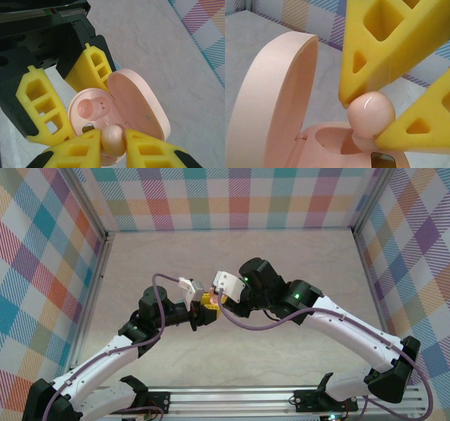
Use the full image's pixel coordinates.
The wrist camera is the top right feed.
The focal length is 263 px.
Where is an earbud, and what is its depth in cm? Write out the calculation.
Position in the image: (370, 114)
Edges: (351, 125), (395, 116)
Size in pixels = sqrt((395 - 351)^2 + (125 - 116)^2) = 45 px
Actual size: about 1.3 cm
Depth = focal length * actual size / size in pixels = 263 * 1.3 / 45 = 7.6 cm
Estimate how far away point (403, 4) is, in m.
0.075
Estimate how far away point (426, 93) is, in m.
0.070
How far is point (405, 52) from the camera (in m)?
0.085
